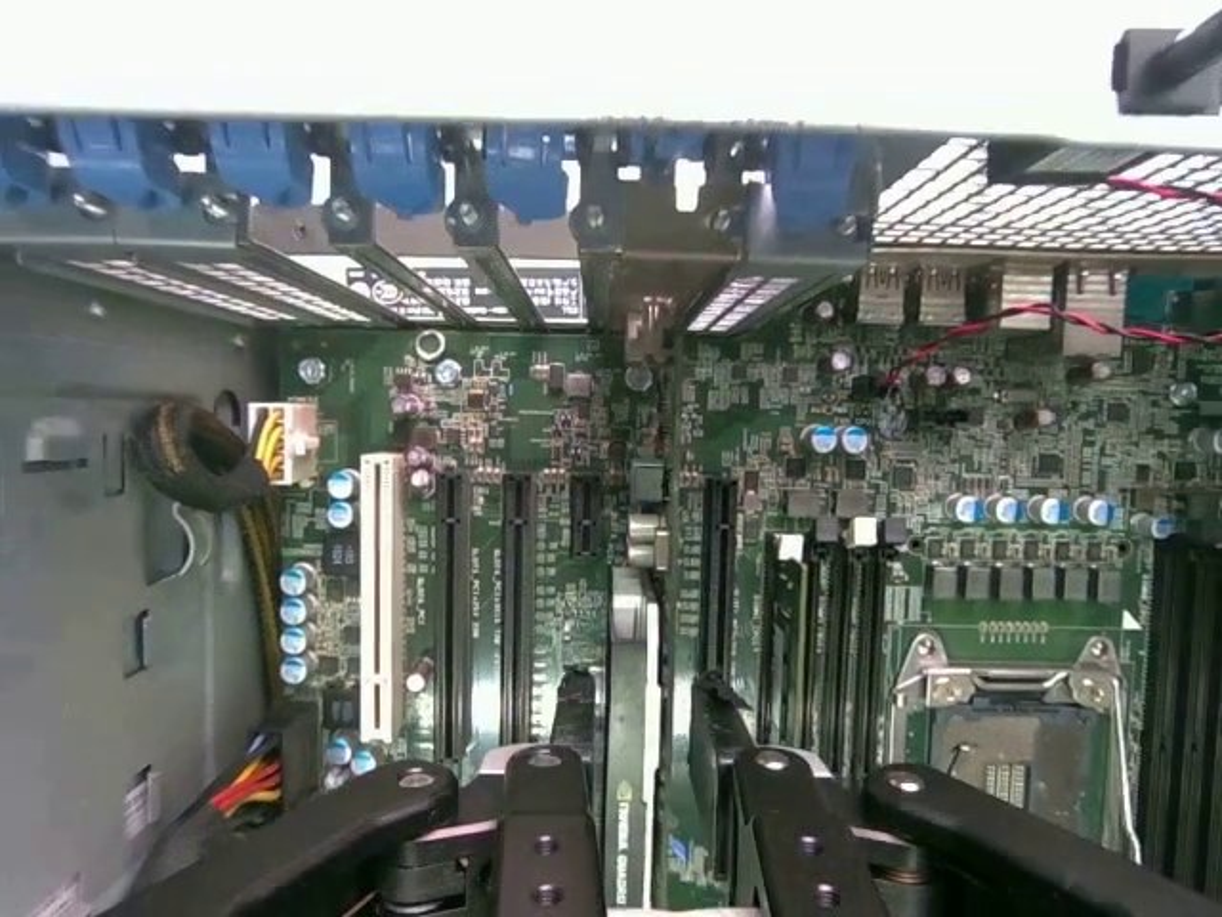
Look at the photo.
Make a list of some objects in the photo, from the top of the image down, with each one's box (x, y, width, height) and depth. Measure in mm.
1. red and black wire: [882, 304, 340, 86], 213 mm
2. green computer motherboard: [281, 308, 941, 601], 230 mm
3. black cable bundle: [132, 401, 139, 111], 171 mm
4. black cable bundle: [128, 739, 149, 155], 184 mm

